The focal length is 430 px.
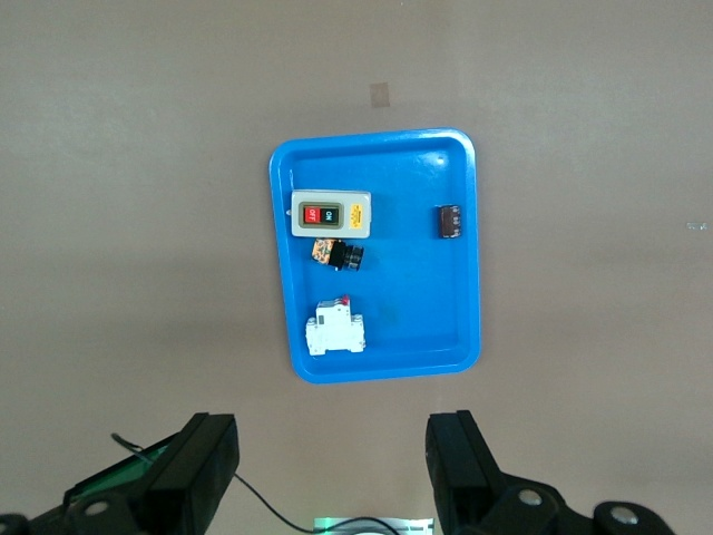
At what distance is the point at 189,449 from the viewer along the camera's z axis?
0.172 meters

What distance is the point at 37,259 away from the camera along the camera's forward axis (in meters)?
0.596

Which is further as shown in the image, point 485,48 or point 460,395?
point 460,395

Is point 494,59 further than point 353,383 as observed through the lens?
No

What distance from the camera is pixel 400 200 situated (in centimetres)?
58.6

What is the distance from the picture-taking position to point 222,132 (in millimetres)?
565

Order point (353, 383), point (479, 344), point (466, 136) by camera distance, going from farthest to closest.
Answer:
point (353, 383)
point (479, 344)
point (466, 136)

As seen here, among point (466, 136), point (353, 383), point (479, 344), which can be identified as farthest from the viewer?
point (353, 383)

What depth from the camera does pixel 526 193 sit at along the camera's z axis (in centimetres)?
58.7

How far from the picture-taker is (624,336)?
0.632 meters

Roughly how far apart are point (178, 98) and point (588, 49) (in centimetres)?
53.3

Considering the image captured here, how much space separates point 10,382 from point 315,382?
45.6 centimetres

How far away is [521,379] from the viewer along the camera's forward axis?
2.114 ft

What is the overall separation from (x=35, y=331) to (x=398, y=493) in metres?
0.596

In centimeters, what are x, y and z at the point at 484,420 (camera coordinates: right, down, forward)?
(19.0, 22.7, 65.8)

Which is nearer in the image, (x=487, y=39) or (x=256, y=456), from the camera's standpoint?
(x=487, y=39)

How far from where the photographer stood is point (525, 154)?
57.6cm

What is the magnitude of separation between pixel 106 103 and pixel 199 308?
29.5 cm

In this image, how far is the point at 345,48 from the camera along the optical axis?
54.6 centimetres

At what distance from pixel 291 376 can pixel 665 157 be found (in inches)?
23.76

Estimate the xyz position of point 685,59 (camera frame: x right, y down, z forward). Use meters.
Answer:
(0.421, -0.275, 0.554)

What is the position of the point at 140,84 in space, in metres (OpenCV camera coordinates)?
(-0.282, -0.242, 0.551)

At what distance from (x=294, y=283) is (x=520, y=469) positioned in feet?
1.515
